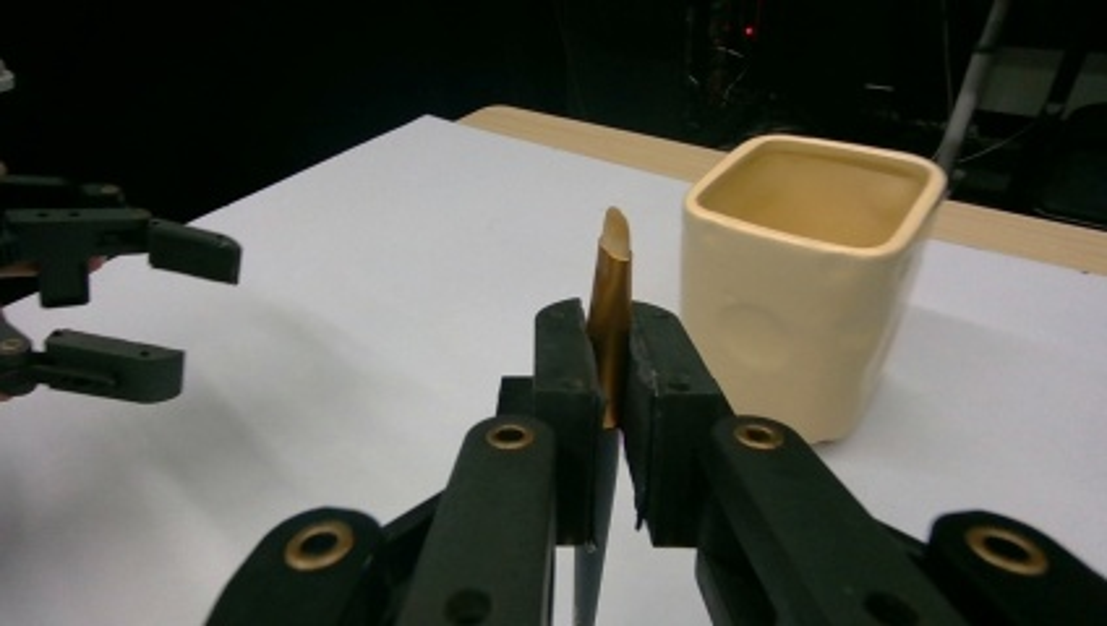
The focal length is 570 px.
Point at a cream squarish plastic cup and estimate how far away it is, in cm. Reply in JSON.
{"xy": [808, 212], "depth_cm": 26.6}
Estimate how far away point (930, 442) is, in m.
0.253
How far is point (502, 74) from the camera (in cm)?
162.8
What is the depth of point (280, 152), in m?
1.163
